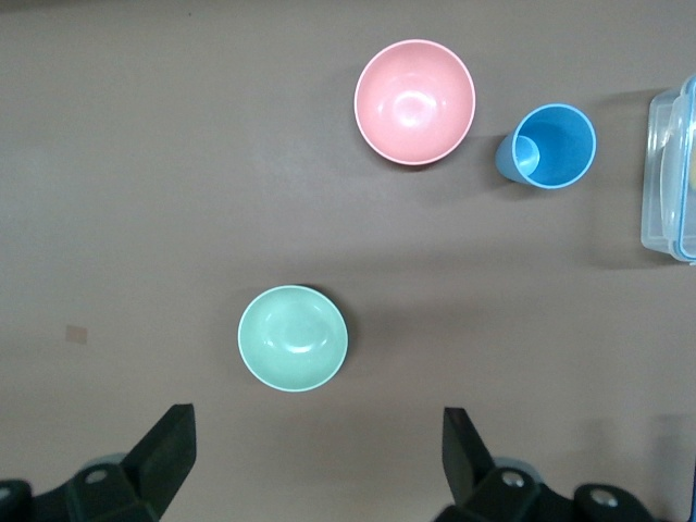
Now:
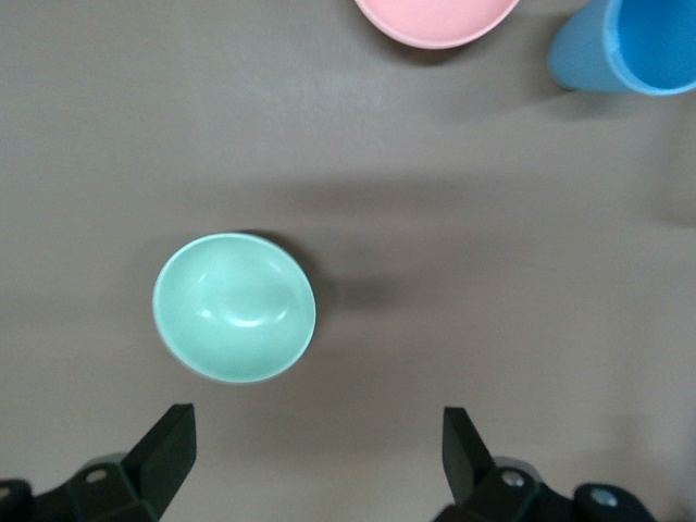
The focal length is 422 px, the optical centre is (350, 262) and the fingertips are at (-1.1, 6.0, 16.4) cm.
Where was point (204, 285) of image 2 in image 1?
[270, 322]
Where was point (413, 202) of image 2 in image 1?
[413, 261]
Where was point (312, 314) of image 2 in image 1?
[345, 342]
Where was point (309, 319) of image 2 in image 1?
[343, 345]
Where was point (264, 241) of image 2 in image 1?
[312, 290]
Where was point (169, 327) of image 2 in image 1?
[246, 353]
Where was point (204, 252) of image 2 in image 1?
[271, 299]
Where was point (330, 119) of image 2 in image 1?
[352, 208]
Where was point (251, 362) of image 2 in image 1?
[302, 377]
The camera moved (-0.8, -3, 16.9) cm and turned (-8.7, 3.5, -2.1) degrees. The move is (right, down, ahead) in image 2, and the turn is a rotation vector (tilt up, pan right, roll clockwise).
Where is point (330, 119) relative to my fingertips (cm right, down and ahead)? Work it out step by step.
In image 1: (352, 208)
Lens distortion: small
Corrected for the turn = (352, 208) rotated by (8.7, -3.5, 2.1) degrees = (329, 141)
Disparity in y = 141 - 119 = 22 px
Pixels from centre = 141 - 262 = -121 px
Depth = (focal length * move down - pixels from centre * move ahead) / disparity = (422 * (-3) - (-121) * 16.9) / 22 = (-1266 - (-2044.9)) / 22 = 778.9 / 22 = 35.4 cm
Right of the camera = (x - centre x) * depth / focal length = (330 - 350) * 35.4 / 422 = -1.7 cm
Down from the camera = (y - centre y) * depth / focal length = (119 - 262) * 35.4 / 422 = -12.0 cm
From the fingertips = (right, down, depth) - fingertips = (-1.7, -12.0, 35.4) - (-1.1, 6.0, 16.4) = (-0.6, -18.0, 19.0) cm
Would the fingertips close on that exact spot? no
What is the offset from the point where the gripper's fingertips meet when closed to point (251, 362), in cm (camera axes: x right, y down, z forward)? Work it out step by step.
In image 1: (302, 377)
Lens distortion: small
Corrected for the turn = (302, 377) rotated by (8.7, -3.5, 2.1) degrees = (274, 309)
Disparity in y = 309 - 362 = -53 px
Pixels from centre = 309 - 262 = 47 px
Depth = (focal length * move down - pixels from centre * move ahead) / disparity = (422 * (-3) - 47 * 16.9) / (-53) = (-1266 - 794.3) / (-53) = -2060.3 / (-53) = 38.9 cm
Right of the camera = (x - centre x) * depth / focal length = (251 - 350) * 38.9 / 422 = -9.1 cm
Down from the camera = (y - centre y) * depth / focal length = (362 - 262) * 38.9 / 422 = 9.2 cm
From the fingertips = (right, down, depth) - fingertips = (-9.1, 9.2, 38.9) - (-1.1, 6.0, 16.4) = (-8.0, 3.2, 22.5) cm
Would the fingertips close on that exact spot? no
